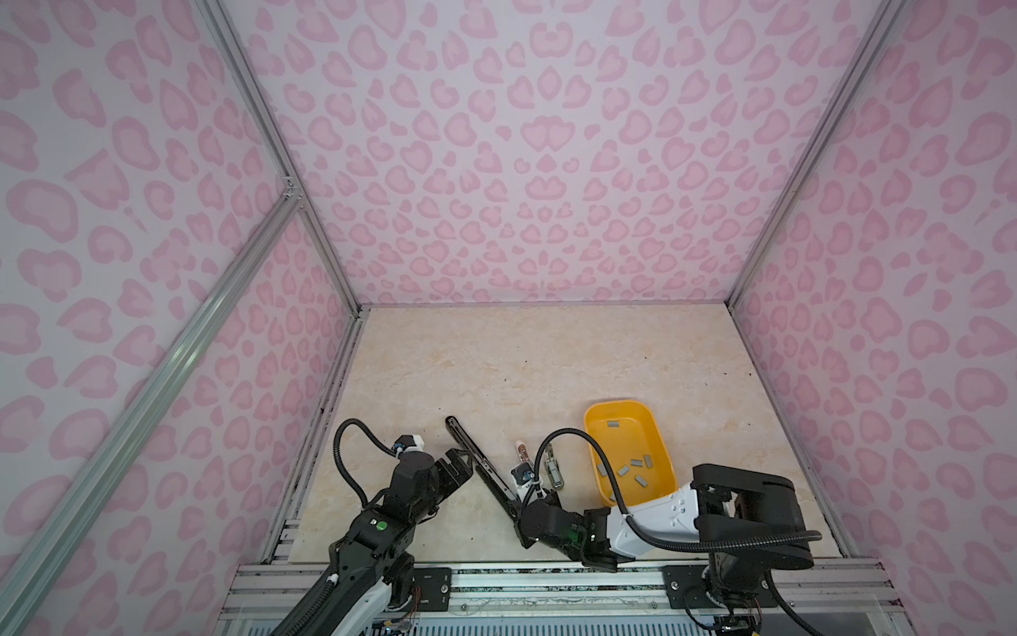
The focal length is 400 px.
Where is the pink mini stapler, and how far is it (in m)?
(520, 446), 0.869 m
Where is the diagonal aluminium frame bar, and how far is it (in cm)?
(216, 303), 69.2 cm
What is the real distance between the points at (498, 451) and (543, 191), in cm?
64.7
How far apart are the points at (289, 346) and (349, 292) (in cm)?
29.6
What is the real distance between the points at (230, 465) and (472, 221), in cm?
76.2
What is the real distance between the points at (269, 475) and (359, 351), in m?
0.38
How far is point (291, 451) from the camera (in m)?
0.96
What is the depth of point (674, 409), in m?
1.00
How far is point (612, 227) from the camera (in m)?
1.07
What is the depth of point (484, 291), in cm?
123.4
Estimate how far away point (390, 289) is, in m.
1.23
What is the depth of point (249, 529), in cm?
80.7
